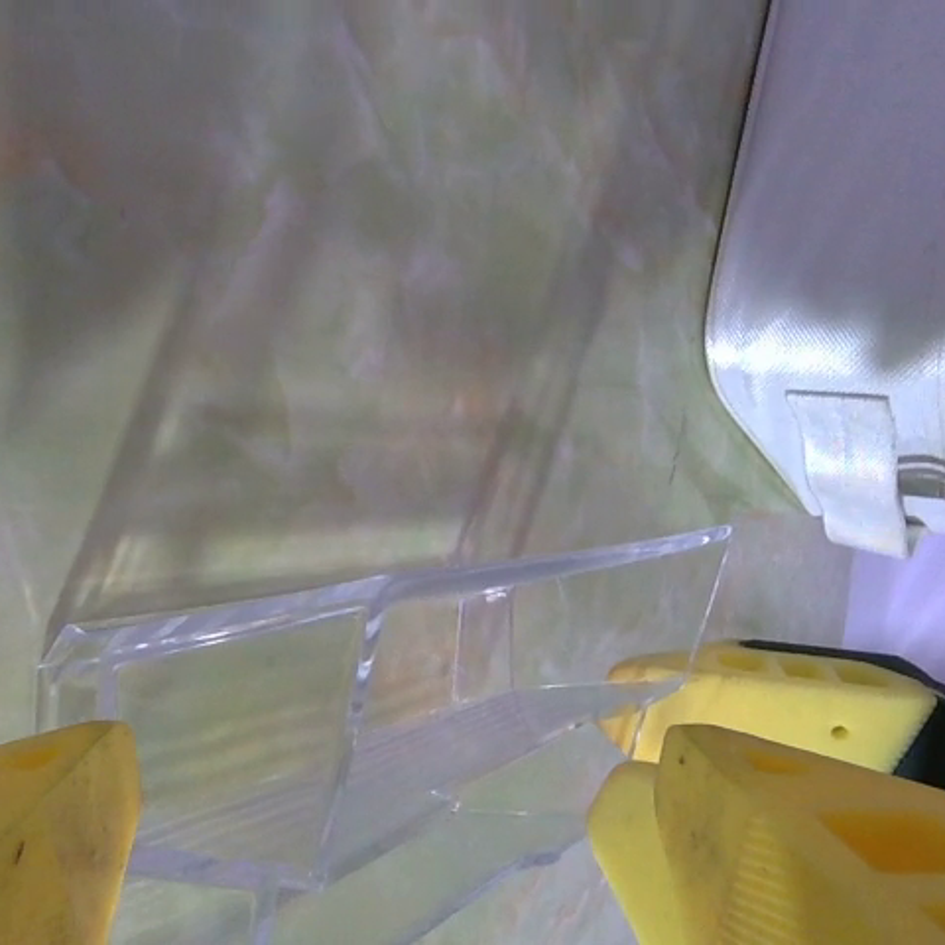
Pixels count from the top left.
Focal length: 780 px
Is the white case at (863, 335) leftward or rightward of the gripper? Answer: right
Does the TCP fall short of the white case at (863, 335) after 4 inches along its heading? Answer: yep
